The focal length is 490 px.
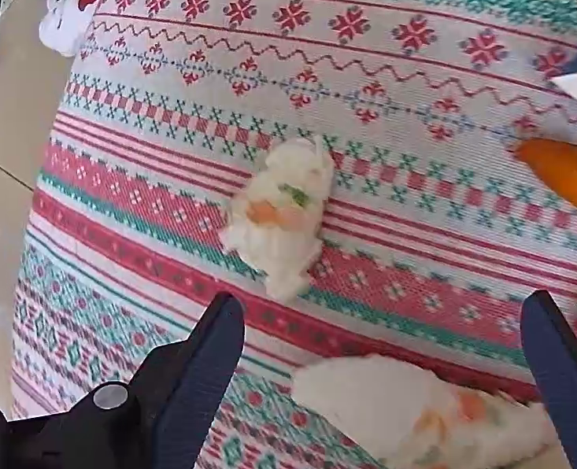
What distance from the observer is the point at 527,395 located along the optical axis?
6.24 inches

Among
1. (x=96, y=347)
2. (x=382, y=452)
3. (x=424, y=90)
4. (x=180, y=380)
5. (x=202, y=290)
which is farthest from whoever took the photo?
(x=96, y=347)

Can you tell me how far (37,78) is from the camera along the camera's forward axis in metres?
0.679

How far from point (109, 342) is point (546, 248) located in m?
0.208

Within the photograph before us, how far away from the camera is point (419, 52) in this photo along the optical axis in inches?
6.95

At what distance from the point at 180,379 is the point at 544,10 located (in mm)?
180

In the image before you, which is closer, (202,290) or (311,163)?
(311,163)

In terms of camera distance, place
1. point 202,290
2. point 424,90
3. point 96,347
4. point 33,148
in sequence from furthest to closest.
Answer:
1. point 33,148
2. point 96,347
3. point 202,290
4. point 424,90

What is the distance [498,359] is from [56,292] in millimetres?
228

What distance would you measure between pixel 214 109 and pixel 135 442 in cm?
16.5

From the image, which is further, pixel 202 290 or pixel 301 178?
pixel 202 290

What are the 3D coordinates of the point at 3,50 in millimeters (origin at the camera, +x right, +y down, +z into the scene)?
(-546, -309, 740)

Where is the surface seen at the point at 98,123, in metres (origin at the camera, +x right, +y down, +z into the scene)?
(-0.105, -0.056, 0.245)

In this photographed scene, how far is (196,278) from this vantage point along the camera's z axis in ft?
0.707

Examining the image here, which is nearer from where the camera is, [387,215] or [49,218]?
[387,215]

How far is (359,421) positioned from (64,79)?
0.669 m

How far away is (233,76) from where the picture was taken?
211 millimetres

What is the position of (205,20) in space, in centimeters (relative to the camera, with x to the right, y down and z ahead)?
(-4.4, -10.3, 22.1)

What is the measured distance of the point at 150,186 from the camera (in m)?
0.229

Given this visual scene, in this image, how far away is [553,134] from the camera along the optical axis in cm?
15.6

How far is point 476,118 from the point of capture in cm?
16.7

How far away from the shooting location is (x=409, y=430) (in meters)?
0.149

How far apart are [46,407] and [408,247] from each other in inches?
9.48
